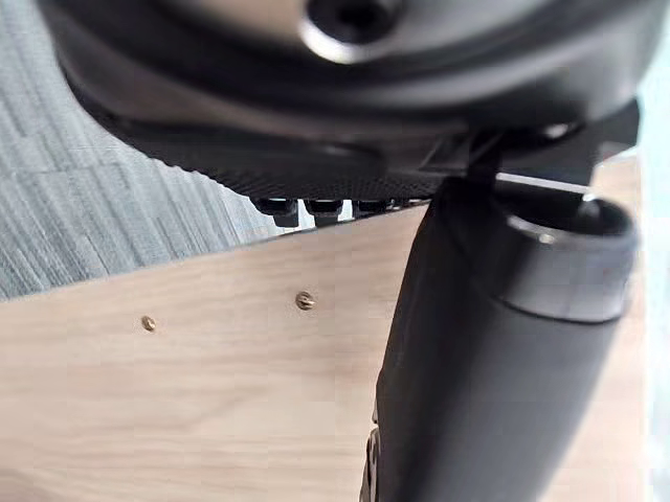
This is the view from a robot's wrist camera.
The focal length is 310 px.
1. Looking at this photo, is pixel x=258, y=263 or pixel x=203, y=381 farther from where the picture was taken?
Pixel x=203, y=381.
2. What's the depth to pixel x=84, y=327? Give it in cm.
Around 19.9 cm.
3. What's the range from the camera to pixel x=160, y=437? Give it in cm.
Around 20.3 cm.
